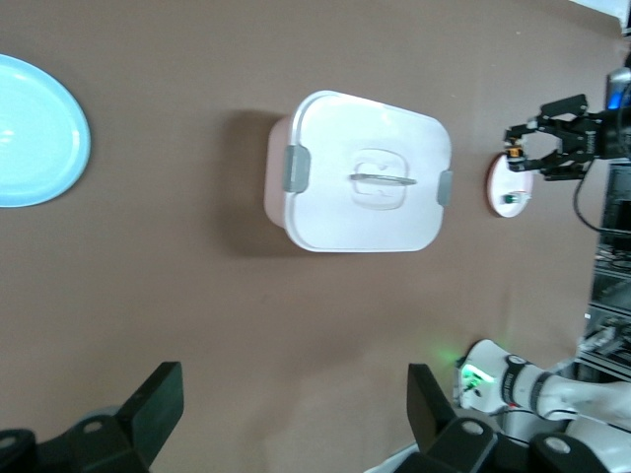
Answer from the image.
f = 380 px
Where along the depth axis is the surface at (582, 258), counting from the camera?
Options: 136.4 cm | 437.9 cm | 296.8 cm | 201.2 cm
136.4 cm
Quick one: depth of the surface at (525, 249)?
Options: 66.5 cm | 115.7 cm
115.7 cm
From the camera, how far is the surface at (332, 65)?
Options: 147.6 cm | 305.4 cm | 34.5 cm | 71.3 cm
71.3 cm
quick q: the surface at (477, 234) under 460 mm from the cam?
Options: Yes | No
No
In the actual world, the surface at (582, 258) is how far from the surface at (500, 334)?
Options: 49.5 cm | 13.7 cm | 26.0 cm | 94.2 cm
49.5 cm
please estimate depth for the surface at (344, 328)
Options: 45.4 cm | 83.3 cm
83.3 cm
